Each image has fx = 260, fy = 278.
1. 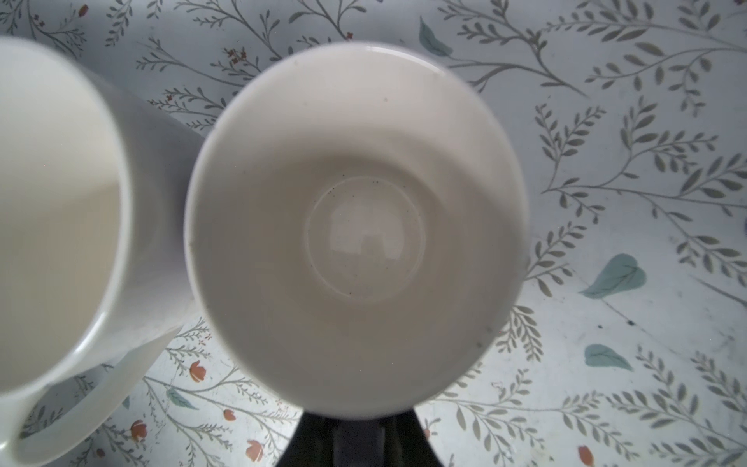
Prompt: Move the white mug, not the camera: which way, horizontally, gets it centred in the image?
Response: right

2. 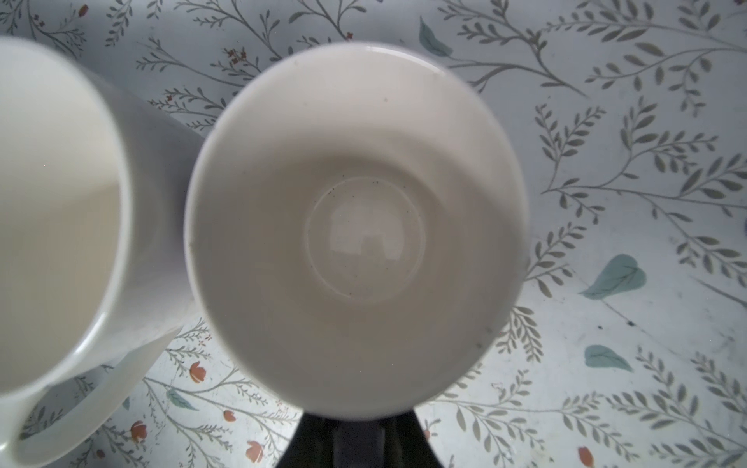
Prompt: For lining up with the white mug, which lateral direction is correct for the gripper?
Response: left

